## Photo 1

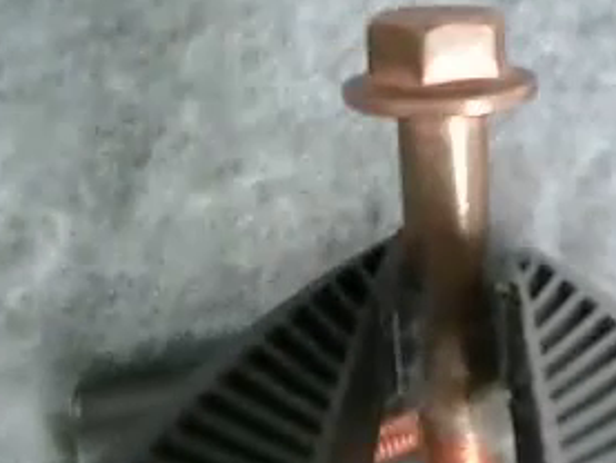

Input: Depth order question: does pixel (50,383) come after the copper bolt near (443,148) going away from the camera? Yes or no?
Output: yes
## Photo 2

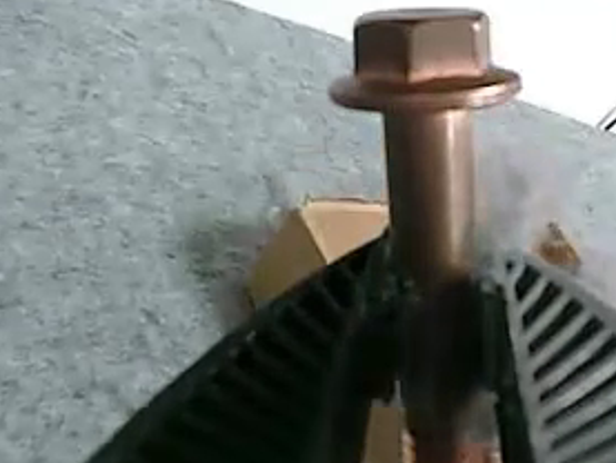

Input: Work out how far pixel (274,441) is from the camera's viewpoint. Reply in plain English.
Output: The camera is 98 mm from pixel (274,441).
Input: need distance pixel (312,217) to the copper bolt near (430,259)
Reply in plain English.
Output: Roughly 227 mm.
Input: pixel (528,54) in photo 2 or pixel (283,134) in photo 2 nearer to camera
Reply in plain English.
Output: Going with pixel (283,134) in photo 2.
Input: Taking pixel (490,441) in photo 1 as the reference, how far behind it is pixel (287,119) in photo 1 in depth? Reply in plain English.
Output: Pixel (287,119) in photo 1 is 83 mm farther back.
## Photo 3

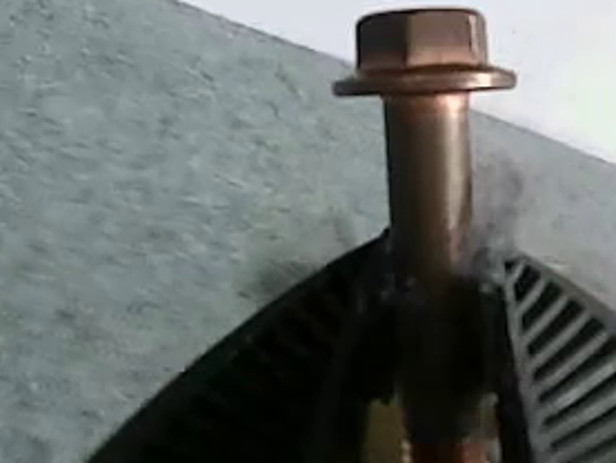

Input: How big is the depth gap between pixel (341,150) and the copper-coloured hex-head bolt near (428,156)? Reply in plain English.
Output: Something like 355 mm.
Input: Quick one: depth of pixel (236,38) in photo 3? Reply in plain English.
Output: Roughly 484 mm from the viewpoint.
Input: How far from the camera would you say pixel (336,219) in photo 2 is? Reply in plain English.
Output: Roughly 352 mm.
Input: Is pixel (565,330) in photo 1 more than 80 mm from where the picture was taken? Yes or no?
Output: yes
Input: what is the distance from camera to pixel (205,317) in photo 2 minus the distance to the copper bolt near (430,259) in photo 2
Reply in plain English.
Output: By about 224 mm.
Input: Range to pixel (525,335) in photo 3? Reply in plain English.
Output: Close to 109 mm.
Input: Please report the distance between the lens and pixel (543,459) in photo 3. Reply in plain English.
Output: About 93 mm from the camera.
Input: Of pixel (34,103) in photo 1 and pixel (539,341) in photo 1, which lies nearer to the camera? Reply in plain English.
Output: Pixel (539,341) in photo 1 is nearer.
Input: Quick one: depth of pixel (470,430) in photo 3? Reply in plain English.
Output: Somewhere near 112 mm.
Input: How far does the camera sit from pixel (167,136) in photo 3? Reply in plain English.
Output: The camera is 396 mm from pixel (167,136) in photo 3.
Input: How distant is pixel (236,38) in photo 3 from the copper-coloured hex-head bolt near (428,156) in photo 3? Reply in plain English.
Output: I'd say 386 mm.
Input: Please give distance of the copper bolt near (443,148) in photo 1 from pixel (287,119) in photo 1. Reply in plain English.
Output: I get 87 mm.
